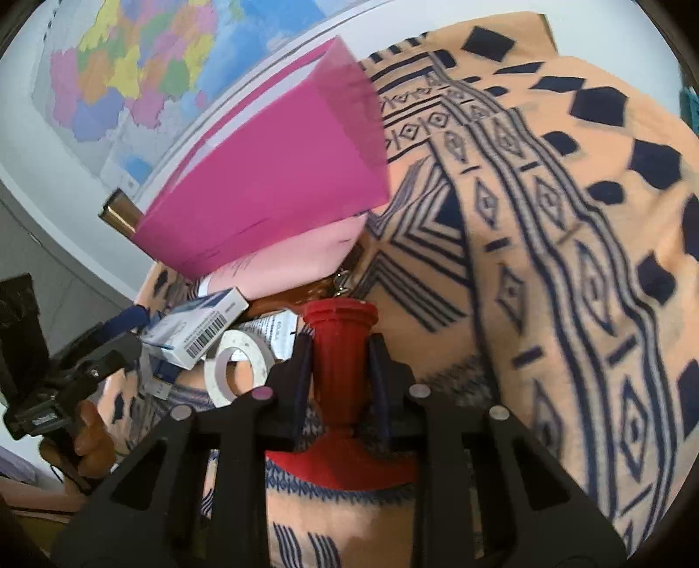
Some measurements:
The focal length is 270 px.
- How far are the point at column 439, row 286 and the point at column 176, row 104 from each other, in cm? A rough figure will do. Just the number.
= 56
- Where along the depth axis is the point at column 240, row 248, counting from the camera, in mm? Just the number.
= 259
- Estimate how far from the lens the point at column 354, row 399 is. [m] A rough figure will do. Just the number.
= 0.10
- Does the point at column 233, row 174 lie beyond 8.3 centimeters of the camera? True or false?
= true
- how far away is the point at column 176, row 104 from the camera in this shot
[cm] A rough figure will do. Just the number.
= 38
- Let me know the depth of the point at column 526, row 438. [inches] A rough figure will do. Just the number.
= 2
